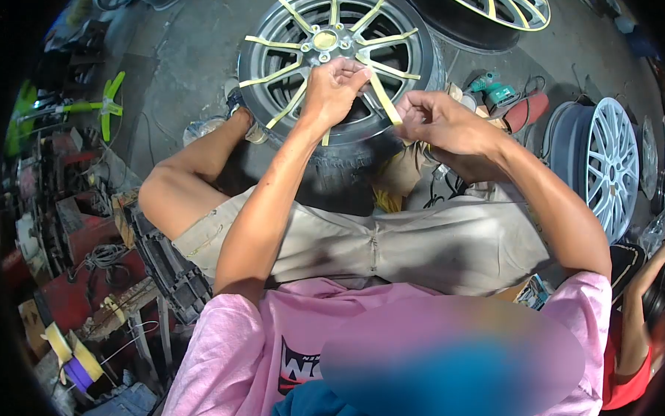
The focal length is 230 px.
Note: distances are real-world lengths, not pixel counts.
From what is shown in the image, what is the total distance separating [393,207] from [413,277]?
0.378 metres

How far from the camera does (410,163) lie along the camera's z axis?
2.046 feet

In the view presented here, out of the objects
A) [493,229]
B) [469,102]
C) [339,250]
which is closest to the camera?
[493,229]

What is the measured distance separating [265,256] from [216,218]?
0.129 metres

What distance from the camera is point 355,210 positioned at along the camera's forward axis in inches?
28.30

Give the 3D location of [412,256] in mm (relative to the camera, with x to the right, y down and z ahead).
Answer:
(114, 69, 305)

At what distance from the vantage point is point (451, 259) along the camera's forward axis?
28.6cm

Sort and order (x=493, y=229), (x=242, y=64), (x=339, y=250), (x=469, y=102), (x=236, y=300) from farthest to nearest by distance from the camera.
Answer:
1. (x=469, y=102)
2. (x=242, y=64)
3. (x=339, y=250)
4. (x=493, y=229)
5. (x=236, y=300)

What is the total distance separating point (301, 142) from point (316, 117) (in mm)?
37

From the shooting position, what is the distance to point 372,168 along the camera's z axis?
2.171ft

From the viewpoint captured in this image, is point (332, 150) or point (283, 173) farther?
point (332, 150)

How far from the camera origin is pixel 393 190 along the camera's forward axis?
26.73 inches

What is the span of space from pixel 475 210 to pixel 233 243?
0.337 m

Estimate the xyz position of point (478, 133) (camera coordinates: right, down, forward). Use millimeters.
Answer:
(160, -85, 205)

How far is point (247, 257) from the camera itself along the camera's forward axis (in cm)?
26.7

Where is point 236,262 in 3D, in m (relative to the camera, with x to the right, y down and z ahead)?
(-0.122, 0.067, 0.263)

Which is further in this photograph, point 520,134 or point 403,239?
point 520,134

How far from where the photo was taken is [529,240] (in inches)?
8.99

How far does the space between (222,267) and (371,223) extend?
0.763 ft

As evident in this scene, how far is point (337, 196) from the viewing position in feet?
2.345

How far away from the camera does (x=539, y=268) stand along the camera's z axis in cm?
22.9

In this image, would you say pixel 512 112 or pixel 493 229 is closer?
pixel 493 229

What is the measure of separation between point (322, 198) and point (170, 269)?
1.880ft
